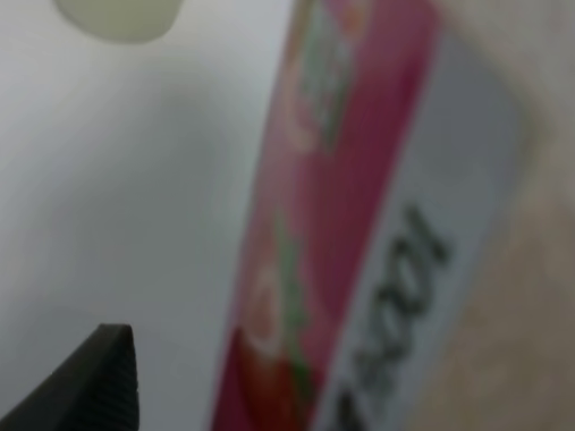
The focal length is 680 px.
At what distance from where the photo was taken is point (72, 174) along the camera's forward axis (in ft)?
0.844

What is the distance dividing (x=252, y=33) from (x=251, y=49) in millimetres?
13

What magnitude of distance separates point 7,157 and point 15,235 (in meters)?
0.035

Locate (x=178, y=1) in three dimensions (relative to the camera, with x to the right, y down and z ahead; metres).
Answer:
(-0.049, -0.096, 0.307)

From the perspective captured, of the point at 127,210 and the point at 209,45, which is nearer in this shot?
the point at 127,210

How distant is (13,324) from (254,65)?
0.580 ft

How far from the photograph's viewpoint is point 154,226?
0.843ft

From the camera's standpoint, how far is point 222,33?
34.1 cm

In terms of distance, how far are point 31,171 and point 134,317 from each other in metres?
0.069

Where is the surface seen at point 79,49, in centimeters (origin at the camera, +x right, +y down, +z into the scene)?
(-9.0, -7.2, 29.7)

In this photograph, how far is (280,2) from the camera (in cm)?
37.5

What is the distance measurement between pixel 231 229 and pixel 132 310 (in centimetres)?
5.5

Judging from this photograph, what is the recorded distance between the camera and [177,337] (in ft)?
0.762

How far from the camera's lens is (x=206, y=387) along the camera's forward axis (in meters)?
0.225

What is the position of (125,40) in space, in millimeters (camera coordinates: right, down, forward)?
(-72, -78, 304)

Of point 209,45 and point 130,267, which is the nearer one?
point 130,267

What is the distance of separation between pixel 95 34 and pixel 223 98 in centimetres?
6.2

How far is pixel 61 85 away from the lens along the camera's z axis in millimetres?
282

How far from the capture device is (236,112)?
310mm

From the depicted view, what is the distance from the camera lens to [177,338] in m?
0.232
